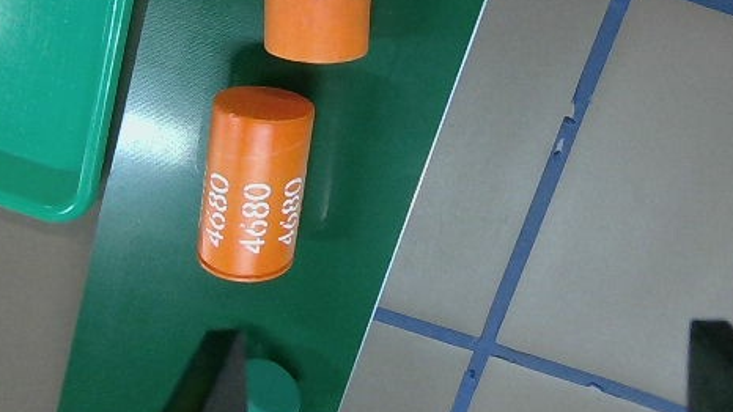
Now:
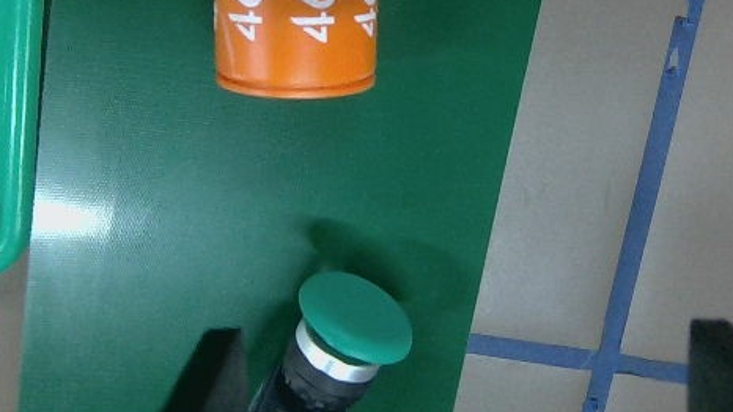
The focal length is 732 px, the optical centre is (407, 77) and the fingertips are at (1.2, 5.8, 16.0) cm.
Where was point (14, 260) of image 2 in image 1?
[84, 213]
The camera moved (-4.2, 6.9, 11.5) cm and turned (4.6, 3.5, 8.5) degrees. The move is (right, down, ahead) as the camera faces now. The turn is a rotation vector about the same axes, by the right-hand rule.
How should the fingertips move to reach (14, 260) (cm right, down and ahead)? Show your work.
Match in image 1: (84, 213)
Lens distortion: small
Corrected for the turn = (84, 213) rotated by (-4.6, -3.5, -8.5) degrees = (51, 332)
Disparity in y = 332 - 260 = 72 px
Pixels from centre = 332 - 77 = 255 px
Depth = (focal length × move down - pixels from centre × move ahead) / disparity = (732 × 6.9 - 255 × 11.5) / 72 = (5050.8 - 2932.5) / 72 = 2118.3 / 72 = 29.4 cm
Right of the camera = (x - centre x) × depth / focal length = (14 - 407) × 29.4 / 732 = -15.8 cm
Down from the camera = (y - centre y) × depth / focal length = (260 - 77) × 29.4 / 732 = 7.3 cm
Offset = (right, down, depth) - fingertips = (-15.8, 7.3, 29.4) - (1.2, 5.8, 16.0) = (-17.0, 1.5, 13.4) cm
Would closing now pinch that exact spot? no
